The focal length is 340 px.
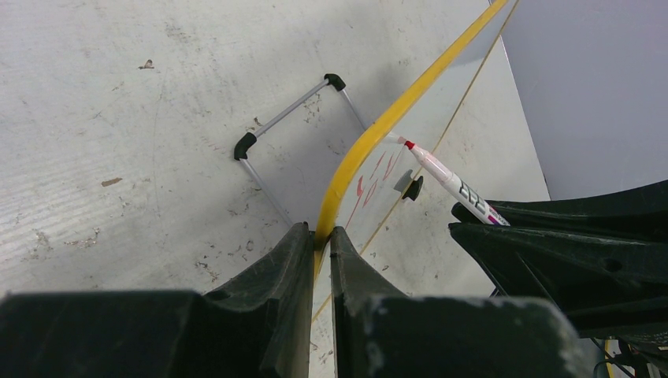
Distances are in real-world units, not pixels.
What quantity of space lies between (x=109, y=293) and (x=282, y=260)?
0.217 feet

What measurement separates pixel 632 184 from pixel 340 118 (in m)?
0.67

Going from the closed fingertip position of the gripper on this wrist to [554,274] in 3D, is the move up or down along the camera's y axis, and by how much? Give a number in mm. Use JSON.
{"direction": "down", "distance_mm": 31}

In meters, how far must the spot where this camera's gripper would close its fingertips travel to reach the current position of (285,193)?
0.17

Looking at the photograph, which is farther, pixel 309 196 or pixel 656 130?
pixel 656 130

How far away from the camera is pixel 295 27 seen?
0.35 metres

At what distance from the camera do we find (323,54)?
14.44 inches

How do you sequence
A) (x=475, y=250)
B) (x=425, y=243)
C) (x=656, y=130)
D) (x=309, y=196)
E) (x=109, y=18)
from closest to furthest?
(x=475, y=250) → (x=109, y=18) → (x=309, y=196) → (x=425, y=243) → (x=656, y=130)

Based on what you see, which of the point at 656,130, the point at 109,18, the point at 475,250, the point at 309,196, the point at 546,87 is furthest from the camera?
the point at 546,87

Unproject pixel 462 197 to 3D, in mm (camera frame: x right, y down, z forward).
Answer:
(74, 2, 195)

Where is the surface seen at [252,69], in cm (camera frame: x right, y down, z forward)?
(-7.3, -11.3, 31.1)

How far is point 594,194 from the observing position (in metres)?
0.73

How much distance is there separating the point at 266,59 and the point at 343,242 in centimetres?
25.8

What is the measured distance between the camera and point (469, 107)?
0.55 meters

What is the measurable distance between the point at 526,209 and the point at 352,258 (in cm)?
15.5

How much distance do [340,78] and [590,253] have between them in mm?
278

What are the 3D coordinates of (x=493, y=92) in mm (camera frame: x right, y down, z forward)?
(293, -183, 615)

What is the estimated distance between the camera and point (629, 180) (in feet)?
2.21

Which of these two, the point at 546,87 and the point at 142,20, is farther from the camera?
the point at 546,87

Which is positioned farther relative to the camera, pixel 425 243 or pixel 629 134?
pixel 629 134

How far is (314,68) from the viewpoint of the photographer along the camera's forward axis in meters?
0.36

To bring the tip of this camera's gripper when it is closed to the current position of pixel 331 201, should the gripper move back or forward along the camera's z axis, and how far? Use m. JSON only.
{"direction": "back", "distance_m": 0.031}

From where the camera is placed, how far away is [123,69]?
24.3 centimetres

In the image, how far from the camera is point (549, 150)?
755 mm

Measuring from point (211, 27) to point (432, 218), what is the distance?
1.098ft

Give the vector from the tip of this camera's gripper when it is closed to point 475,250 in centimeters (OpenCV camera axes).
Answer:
(9.4, 1.9, 6.2)

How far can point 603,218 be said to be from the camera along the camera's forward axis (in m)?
0.19
